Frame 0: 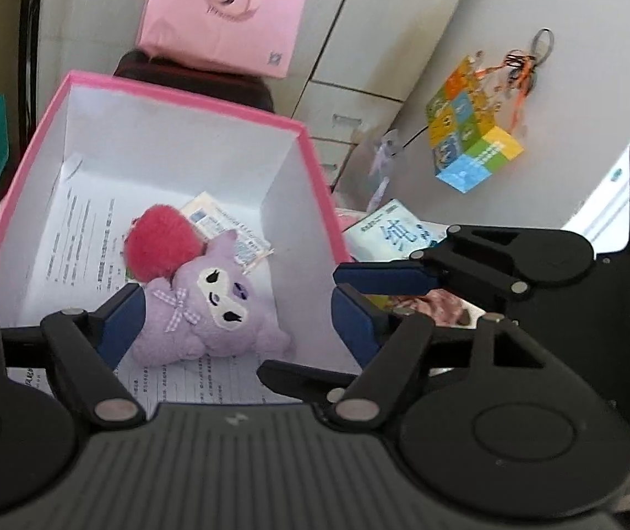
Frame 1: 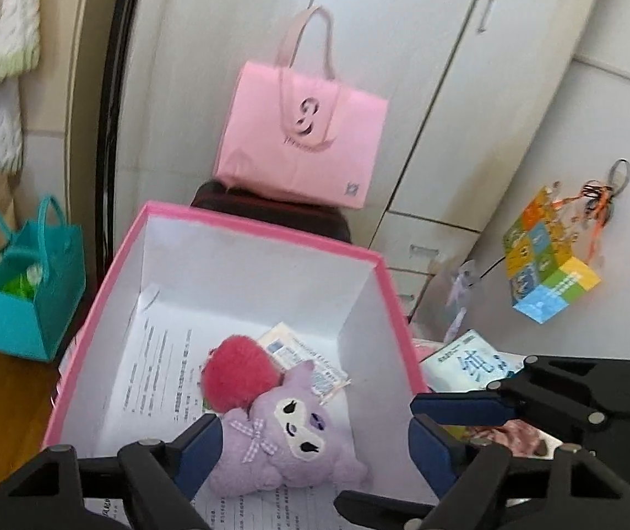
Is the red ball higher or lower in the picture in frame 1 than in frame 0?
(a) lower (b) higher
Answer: a
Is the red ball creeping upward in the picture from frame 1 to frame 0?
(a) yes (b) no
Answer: a
